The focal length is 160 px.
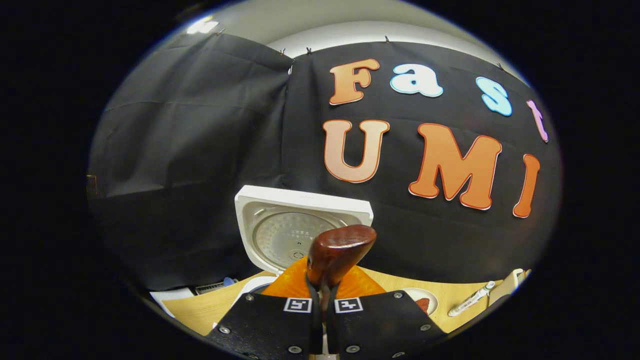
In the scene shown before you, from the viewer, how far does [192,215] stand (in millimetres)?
509

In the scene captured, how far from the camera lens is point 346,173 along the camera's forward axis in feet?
2.318

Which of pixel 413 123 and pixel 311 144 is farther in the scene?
pixel 311 144

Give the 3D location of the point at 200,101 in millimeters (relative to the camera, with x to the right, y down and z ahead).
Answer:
(-524, -399, 447)

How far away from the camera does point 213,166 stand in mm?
580

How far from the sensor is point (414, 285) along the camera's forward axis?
0.422m

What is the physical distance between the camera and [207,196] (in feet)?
1.878

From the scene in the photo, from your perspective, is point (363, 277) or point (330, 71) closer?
point (363, 277)

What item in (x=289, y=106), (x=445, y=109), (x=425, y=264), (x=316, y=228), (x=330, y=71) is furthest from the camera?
(x=289, y=106)

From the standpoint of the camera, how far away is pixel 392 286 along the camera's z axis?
443 millimetres

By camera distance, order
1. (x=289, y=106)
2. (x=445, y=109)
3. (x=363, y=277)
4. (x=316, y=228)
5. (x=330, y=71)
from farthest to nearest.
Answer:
(x=289, y=106), (x=330, y=71), (x=445, y=109), (x=316, y=228), (x=363, y=277)

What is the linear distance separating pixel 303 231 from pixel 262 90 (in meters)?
0.885

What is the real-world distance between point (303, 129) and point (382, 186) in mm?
540

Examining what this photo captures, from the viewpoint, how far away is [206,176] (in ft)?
1.826

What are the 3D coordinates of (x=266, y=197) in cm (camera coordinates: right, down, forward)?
(-7.8, 2.3, 21.7)

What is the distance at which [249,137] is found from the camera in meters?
0.720

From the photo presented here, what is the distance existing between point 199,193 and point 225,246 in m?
0.338

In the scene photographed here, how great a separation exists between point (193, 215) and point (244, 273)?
56.7 centimetres

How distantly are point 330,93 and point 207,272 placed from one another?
127.3 centimetres

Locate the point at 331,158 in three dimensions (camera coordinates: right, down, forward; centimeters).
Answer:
(4.7, -13.0, 74.5)

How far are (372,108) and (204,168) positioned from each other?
78.3 centimetres

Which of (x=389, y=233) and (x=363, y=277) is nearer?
(x=363, y=277)

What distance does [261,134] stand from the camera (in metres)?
0.779
